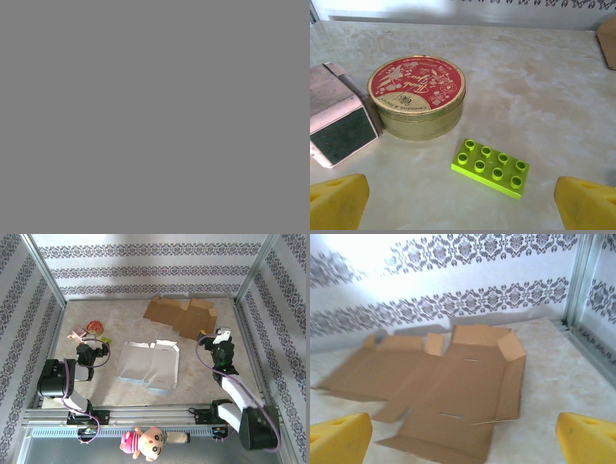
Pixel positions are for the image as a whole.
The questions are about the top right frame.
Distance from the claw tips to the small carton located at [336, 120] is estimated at 107 millimeters.
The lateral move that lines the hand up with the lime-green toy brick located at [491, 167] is 26 millimeters right.
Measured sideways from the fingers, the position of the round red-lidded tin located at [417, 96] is 41 millimeters left.
